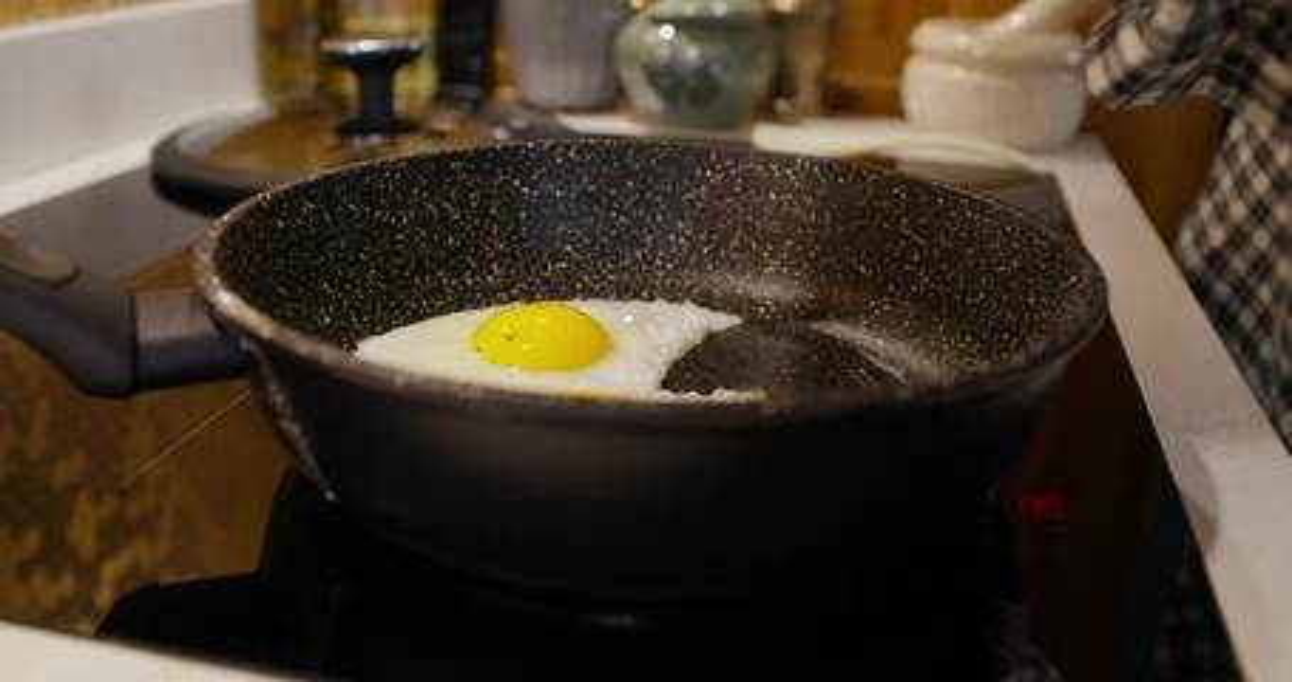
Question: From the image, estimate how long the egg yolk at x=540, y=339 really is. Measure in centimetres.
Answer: I make the egg yolk at x=540, y=339 about 4.5 centimeters.

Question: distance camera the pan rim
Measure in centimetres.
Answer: Somewhere near 47.4 centimeters.

